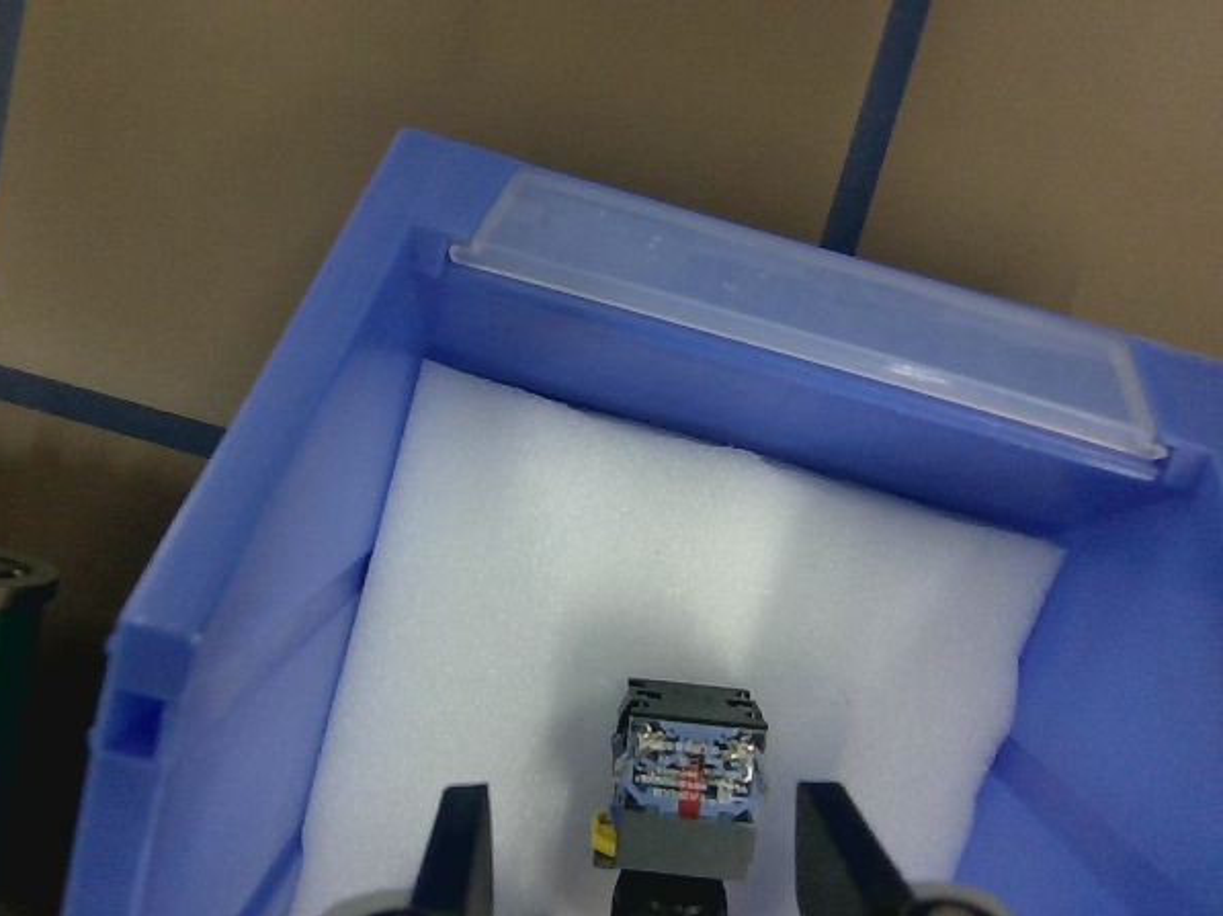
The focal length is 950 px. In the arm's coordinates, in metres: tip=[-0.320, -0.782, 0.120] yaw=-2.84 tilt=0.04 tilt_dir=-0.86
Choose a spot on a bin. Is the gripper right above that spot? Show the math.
Bin: pixel (1070, 431)
Where the gripper would land: (627, 710)
Offset right in the picture ≈ 0.096 m
Offset up in the picture ≈ 0.066 m
Picture right, in the arm's axes = (cos(yaw), sin(yaw)) = (cos(-2.84), sin(-2.84)) = (-0.955, -0.297)
Picture up, in the arm's axes = (-sin(yaw), cos(yaw)) = (0.297, -0.955)
Move = offset right * picture right + offset up * picture up = 0.096 * (-0.955, -0.297) + 0.066 * (0.297, -0.955) = (-0.072, -0.092) m
Target = tip + move = (-0.320, -0.782) + (-0.072, -0.092) = (-0.392, -0.874) m
Distance to move = sqrt((-0.072)^2 + (-0.092)^2) = 0.117 m
Lined up (within 0.02 m)? 0.117 >= 0.02, so no
